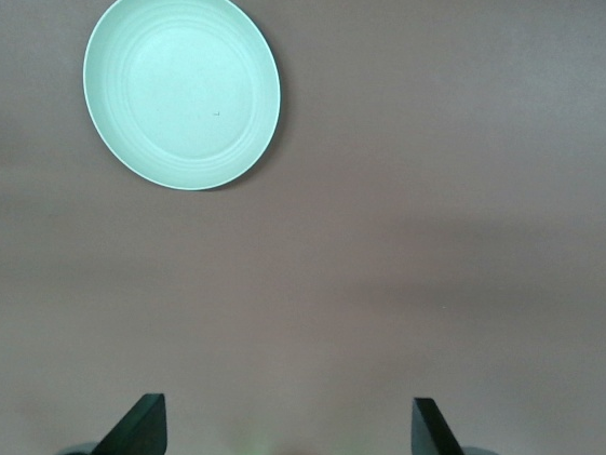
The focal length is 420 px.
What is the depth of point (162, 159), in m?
0.53
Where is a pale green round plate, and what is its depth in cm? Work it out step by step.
Pixel: (182, 77)
Edge pixels: (84, 90), (279, 90)
Apparent size = 279 - 84 = 195 px
Physical size ~ 22.5 cm
Depth = focal length * physical size / apparent size = 420 * 22.5 / 195 = 48.5 cm
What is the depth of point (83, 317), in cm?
60.1
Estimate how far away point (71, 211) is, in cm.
55.0
